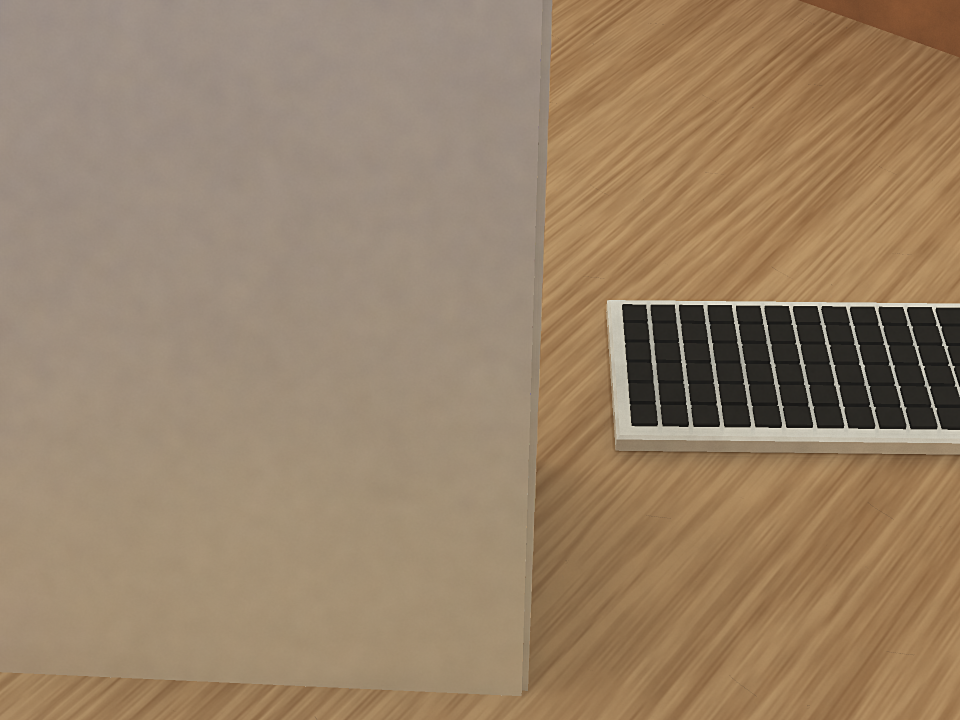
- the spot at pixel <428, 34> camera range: 512 mm
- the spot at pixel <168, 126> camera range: 545 mm
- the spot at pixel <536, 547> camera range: 856 mm
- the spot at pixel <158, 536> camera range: 708 mm
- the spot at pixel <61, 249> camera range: 588 mm
